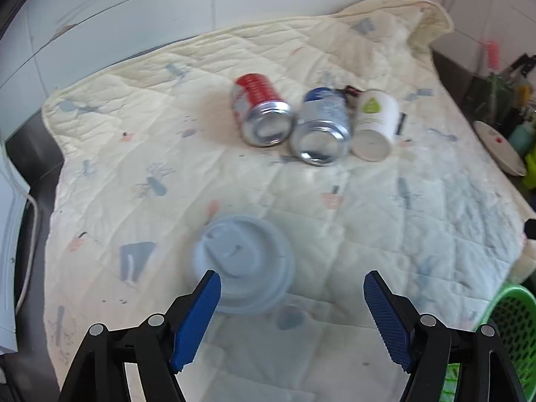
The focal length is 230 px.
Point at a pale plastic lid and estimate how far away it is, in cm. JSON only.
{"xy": [246, 264], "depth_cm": 17.7}
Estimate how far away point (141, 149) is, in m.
0.26
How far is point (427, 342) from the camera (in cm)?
6.0
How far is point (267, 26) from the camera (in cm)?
29.0
